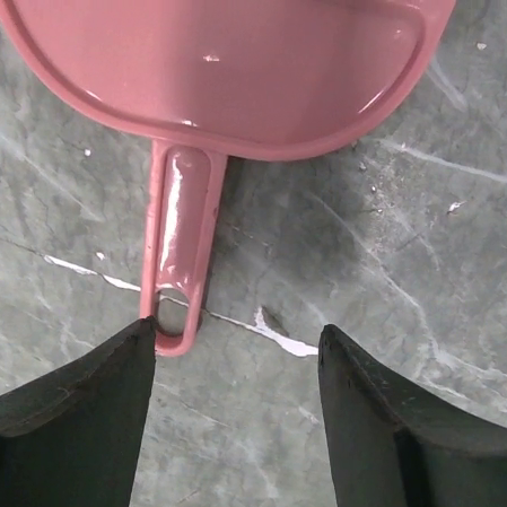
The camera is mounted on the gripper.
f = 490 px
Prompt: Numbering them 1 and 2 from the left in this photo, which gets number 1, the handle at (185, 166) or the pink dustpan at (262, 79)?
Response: the handle

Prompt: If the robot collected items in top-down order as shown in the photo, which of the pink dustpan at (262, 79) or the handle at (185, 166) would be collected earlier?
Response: the pink dustpan

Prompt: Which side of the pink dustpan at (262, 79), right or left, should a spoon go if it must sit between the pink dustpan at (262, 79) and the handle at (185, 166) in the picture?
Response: left

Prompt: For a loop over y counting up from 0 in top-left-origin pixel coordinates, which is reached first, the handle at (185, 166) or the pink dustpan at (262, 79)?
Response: the pink dustpan

